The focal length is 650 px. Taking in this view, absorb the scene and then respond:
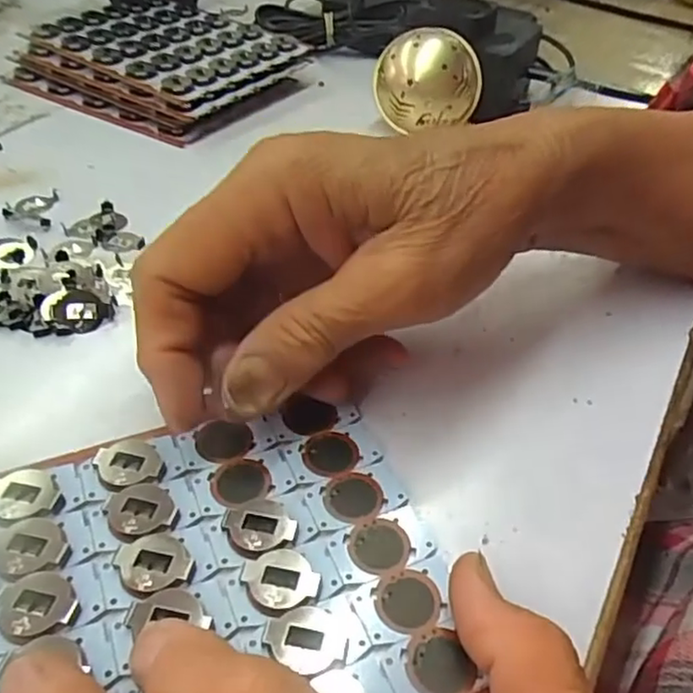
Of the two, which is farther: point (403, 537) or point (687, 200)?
point (687, 200)

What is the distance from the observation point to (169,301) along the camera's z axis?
0.185m

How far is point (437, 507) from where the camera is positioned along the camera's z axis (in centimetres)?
19.9

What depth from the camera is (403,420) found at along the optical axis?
0.227m

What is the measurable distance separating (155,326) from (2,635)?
0.088 m

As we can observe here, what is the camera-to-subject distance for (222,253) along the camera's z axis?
0.183 meters

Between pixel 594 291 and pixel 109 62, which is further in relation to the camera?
pixel 109 62

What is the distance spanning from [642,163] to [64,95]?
33.6cm

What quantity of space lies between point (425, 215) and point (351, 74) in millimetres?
321

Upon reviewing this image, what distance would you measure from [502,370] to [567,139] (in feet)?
0.286

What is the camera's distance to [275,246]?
186 millimetres

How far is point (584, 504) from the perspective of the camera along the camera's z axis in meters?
0.204

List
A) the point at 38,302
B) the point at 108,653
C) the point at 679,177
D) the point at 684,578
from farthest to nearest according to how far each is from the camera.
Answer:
1. the point at 684,578
2. the point at 38,302
3. the point at 679,177
4. the point at 108,653

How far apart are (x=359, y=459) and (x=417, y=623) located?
0.056 meters

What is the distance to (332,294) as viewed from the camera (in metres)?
0.186

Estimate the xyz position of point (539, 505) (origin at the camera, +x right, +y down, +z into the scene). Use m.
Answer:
(0.062, 0.051, 0.203)

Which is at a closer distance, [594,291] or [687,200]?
[687,200]

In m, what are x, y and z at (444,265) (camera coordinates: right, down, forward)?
(0.028, -0.023, 0.183)

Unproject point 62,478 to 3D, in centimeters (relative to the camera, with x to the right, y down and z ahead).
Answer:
(-8.7, 4.1, 20.0)

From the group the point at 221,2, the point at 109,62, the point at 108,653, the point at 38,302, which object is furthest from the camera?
the point at 221,2

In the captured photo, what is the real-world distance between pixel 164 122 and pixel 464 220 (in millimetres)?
245

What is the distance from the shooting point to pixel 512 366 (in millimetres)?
250

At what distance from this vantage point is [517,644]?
14.9 cm
